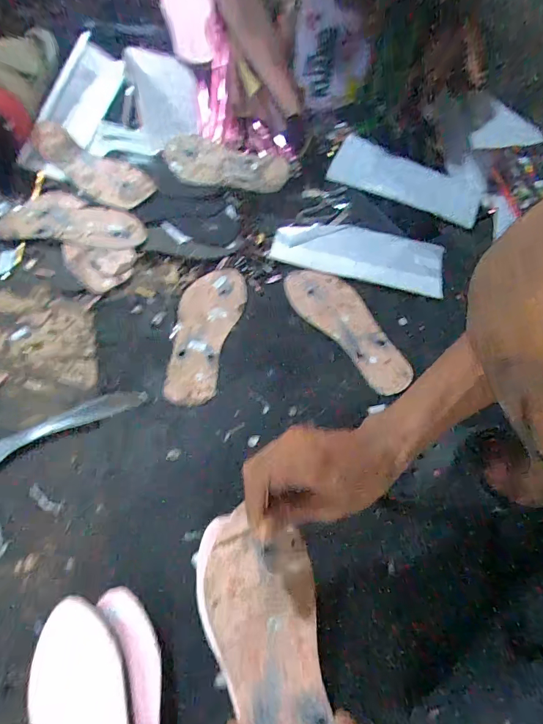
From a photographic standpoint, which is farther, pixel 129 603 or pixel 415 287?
pixel 415 287

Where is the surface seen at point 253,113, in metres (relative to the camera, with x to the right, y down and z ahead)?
(-0.034, -0.471, 0.748)

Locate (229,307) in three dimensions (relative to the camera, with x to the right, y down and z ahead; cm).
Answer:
(-6.5, -8.2, 60.0)

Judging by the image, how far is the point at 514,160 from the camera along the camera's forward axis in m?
0.737

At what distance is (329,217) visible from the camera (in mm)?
705

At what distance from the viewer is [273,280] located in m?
0.635

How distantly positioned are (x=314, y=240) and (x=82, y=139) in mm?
730

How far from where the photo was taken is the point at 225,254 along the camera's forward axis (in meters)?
0.656

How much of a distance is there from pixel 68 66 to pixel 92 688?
1048 mm

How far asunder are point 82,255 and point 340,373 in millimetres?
449

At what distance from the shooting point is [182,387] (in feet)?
1.743

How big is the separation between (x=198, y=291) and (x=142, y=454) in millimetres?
258

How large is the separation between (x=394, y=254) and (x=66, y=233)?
21.91 inches

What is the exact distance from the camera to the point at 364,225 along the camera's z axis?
0.712 m

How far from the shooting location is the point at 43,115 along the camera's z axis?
91.8 cm

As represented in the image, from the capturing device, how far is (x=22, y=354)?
55.2 centimetres

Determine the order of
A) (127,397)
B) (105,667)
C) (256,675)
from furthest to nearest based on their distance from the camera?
(127,397)
(105,667)
(256,675)

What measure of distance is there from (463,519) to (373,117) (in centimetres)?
85.0

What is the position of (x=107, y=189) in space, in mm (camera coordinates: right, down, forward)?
(-300, -315, 723)

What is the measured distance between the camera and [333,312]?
60.4cm

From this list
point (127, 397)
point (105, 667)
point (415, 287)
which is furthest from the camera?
point (415, 287)

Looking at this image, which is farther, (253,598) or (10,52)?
(10,52)

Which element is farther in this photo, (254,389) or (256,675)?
(254,389)
